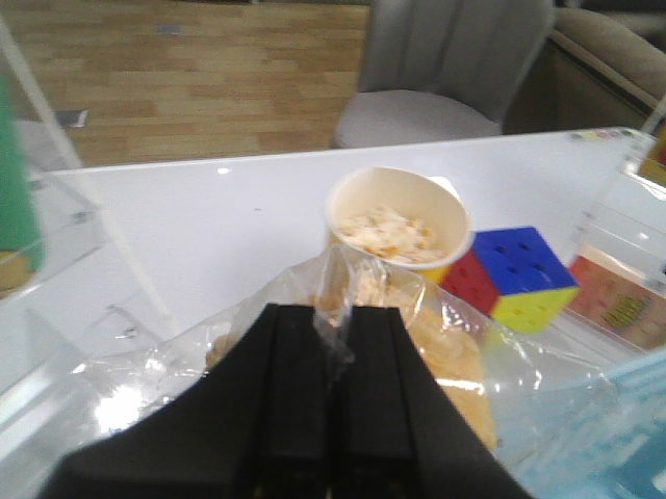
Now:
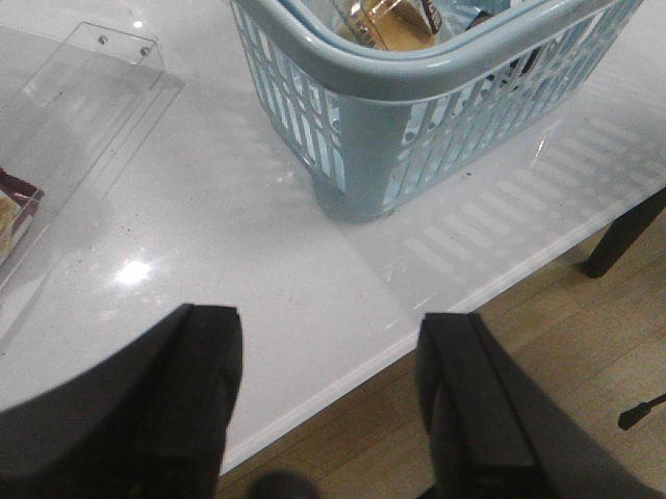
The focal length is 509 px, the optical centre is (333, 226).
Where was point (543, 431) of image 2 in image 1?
on the gripper
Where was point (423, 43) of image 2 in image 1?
out of view
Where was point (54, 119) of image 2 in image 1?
out of view
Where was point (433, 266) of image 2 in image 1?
out of view
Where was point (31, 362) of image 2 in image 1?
out of view
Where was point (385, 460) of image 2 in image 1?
out of view
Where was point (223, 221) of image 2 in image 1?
out of view
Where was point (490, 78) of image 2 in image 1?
out of view
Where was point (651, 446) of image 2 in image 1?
out of view
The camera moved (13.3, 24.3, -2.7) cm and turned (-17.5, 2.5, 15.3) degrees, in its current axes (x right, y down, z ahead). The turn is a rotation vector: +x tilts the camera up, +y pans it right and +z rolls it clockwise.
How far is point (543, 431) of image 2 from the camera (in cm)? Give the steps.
In image 1: it moves with the camera, so can't triangulate
Estimated depth: about 7.6 cm
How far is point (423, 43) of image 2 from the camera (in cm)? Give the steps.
In image 1: out of view, so can't triangulate
Estimated depth: about 43.8 cm
